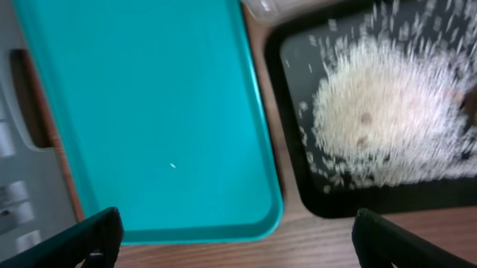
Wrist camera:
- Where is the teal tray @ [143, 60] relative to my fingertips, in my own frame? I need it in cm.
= left by 11.7 / up by 2.9 / forward by 23.8
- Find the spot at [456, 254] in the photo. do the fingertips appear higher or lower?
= Higher
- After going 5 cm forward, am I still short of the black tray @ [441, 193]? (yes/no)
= Yes
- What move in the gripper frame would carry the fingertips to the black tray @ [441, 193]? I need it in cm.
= right by 18.1 / down by 6.6 / forward by 10.0
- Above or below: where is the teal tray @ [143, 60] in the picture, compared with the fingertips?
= Above
